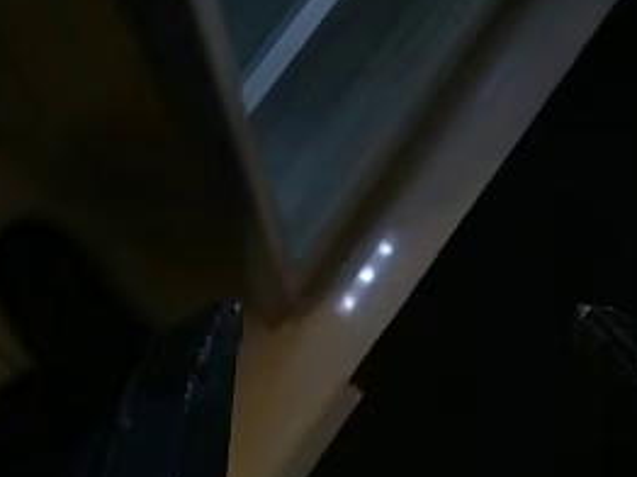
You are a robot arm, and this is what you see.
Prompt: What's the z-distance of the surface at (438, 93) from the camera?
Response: around 82.4 centimeters

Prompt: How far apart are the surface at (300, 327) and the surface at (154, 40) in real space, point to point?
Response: around 45.2 centimeters

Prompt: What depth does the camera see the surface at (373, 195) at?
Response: around 83.6 centimeters

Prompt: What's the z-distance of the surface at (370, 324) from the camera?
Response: around 80.4 centimeters

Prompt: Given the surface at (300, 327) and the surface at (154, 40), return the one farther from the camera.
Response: the surface at (300, 327)

